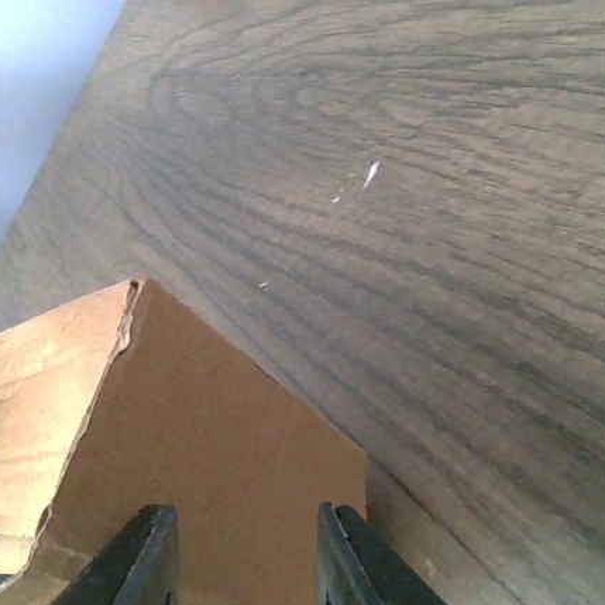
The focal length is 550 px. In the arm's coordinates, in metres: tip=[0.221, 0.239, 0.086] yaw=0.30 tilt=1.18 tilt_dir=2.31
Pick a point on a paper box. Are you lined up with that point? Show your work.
Paper box: at (34, 436)
Going straight down, the gripper lands at: (460, 581)
Error right in the picture: about -0.036 m
Error up in the picture: about 0.022 m
Picture right, in the arm's axes = (cos(yaw), sin(yaw)) = (cos(0.30), sin(0.30)) = (0.955, 0.296)
Picture up, in the arm's axes = (-sin(yaw), cos(yaw)) = (-0.296, 0.955)
Move = error right * picture right + error up * picture up = -0.036 * (0.955, 0.296) + 0.022 * (-0.296, 0.955) = (-0.041, 0.010) m
Goal = tip + move = (0.221, 0.239) + (-0.041, 0.010) = (0.180, 0.249) m
Length of the move = sqrt((-0.041)^2 + 0.010^2) = 0.042 m
Lined up (within 0.02 m)? 0.042 >= 0.02, so no
